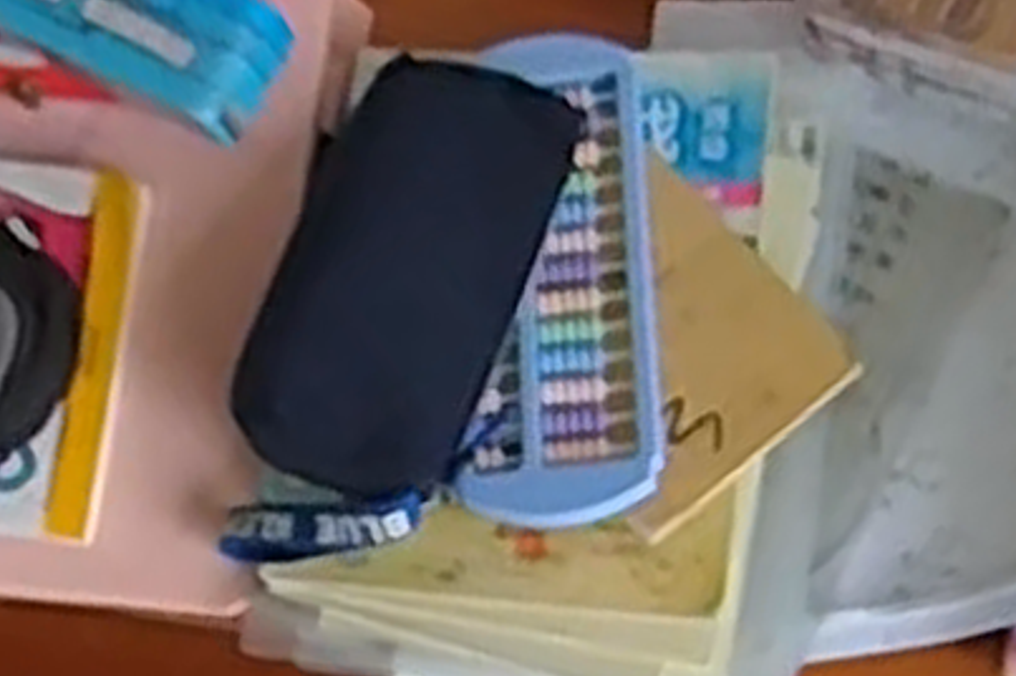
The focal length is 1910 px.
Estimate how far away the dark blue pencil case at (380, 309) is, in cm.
86.2
